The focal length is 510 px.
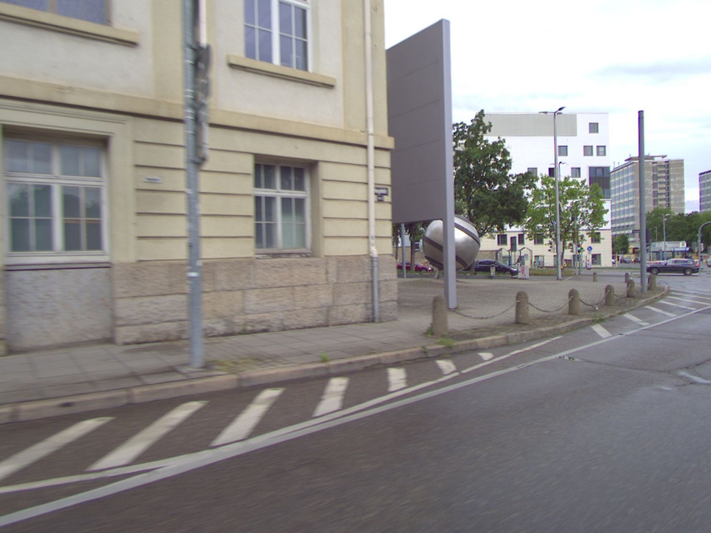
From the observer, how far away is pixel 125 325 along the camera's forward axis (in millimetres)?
8204

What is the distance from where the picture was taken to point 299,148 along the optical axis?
1023 centimetres

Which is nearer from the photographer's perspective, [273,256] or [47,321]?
[47,321]

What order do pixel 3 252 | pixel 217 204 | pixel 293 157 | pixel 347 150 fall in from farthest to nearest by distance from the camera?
1. pixel 347 150
2. pixel 293 157
3. pixel 217 204
4. pixel 3 252

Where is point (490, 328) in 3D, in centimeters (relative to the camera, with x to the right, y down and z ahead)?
(273, 121, 1041)

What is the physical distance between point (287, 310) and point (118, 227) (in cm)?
343

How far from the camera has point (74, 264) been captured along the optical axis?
8.14 m

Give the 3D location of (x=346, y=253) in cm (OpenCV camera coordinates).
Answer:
(-21, -27, 1095)

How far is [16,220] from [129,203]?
5.44 ft

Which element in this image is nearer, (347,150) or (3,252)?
(3,252)

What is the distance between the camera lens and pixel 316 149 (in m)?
10.5

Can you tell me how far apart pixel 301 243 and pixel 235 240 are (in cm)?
191

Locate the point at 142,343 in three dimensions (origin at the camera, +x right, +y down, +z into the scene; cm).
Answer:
(-354, 123, 835)

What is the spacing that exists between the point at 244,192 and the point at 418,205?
714cm

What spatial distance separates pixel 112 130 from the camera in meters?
8.15

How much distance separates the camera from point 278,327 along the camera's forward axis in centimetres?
984

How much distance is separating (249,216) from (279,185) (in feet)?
3.89

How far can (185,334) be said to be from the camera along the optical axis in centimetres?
877

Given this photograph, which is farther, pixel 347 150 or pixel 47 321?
pixel 347 150

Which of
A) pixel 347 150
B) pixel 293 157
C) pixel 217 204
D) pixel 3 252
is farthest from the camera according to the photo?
pixel 347 150

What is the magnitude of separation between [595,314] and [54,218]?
490 inches

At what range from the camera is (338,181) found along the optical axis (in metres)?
10.8

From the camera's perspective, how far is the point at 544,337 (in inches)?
407
